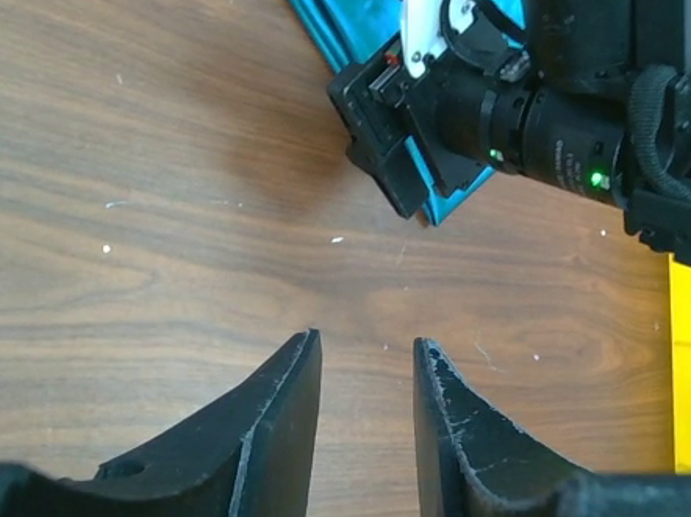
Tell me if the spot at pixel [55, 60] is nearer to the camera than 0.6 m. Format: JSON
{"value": true}
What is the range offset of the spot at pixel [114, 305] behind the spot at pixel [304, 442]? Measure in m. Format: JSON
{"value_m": 0.253}
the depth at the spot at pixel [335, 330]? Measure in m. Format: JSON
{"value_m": 0.438}
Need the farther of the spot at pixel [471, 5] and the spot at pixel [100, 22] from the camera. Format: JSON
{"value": "spot at pixel [100, 22]"}
